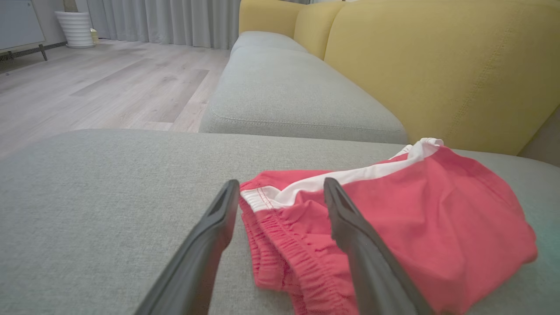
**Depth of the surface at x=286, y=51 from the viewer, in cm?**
Roughly 118 cm

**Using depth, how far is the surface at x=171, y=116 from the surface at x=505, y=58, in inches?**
Roughly 53 in

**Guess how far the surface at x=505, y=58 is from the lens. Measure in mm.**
Roughly 423 mm

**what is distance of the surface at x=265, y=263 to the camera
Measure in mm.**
Roughly 146 mm

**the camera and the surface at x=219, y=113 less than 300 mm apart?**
No

